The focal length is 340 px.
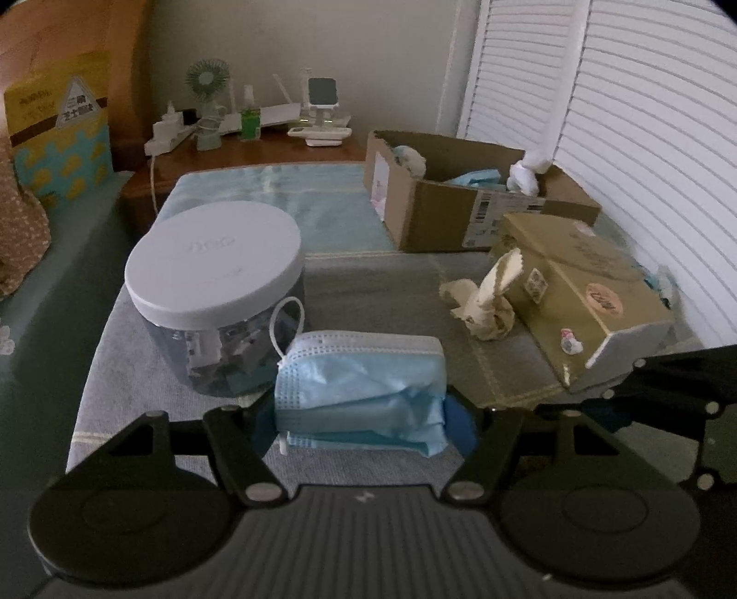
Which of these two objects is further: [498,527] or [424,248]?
[424,248]

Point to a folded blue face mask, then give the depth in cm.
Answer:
(359, 392), 13.0 cm

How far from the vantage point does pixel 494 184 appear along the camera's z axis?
34.4cm

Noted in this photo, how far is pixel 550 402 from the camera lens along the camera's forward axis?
189 millimetres

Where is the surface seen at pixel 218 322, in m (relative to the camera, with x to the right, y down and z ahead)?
(-0.063, 0.006, 0.138)

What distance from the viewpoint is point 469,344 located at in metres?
0.222

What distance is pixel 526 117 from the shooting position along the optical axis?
0.592m

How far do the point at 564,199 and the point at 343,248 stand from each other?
0.885 ft

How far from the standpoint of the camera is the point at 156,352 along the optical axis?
19.2cm

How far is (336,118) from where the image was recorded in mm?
768

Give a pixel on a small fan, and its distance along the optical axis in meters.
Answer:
(207, 79), 0.539 meters

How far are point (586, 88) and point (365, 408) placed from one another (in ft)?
1.928

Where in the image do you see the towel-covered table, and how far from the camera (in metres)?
(369, 277), 0.264 metres

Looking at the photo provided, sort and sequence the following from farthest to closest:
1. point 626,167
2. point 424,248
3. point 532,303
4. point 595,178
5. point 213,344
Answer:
point 595,178, point 626,167, point 424,248, point 532,303, point 213,344

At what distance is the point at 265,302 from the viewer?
148 mm

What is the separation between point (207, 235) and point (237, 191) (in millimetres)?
217

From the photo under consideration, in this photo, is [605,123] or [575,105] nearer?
[605,123]

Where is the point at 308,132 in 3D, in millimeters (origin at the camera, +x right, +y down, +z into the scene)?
(-118, -373, 652)

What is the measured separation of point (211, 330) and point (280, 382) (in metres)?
0.040

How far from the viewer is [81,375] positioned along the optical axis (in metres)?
0.403
